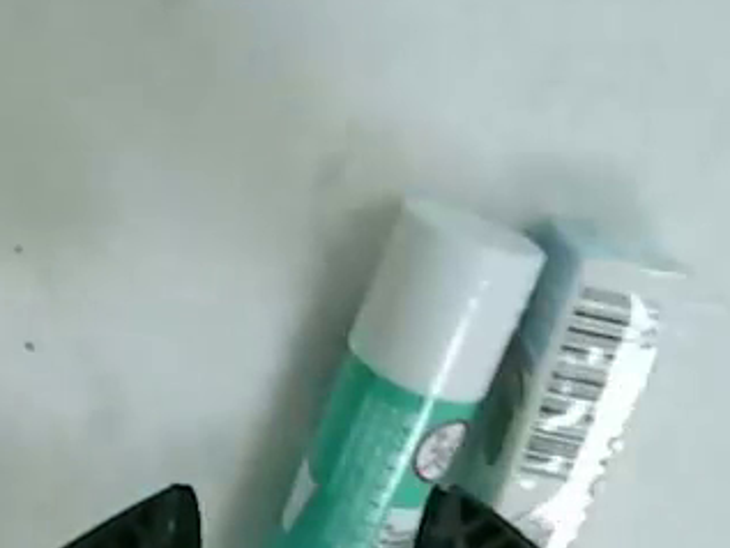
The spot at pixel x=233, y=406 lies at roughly 16.6 cm from the camera.
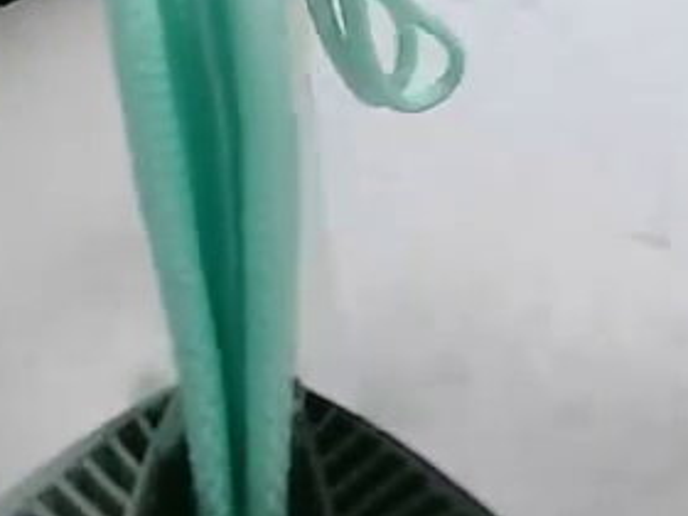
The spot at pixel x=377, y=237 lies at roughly 38.6 cm from the camera.
